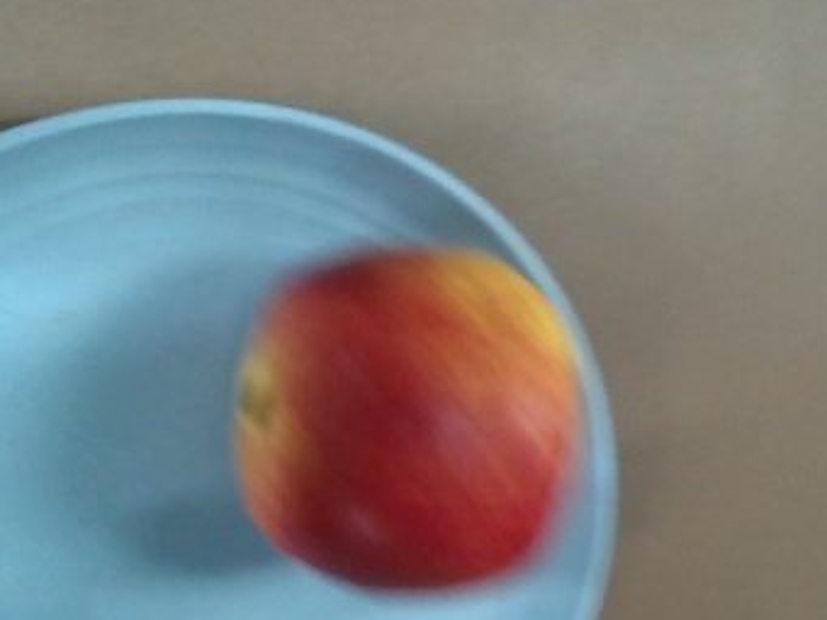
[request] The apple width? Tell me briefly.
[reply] Around 7.0 centimetres, I'd say.
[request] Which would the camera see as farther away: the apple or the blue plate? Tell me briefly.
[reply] The farther one is the blue plate.
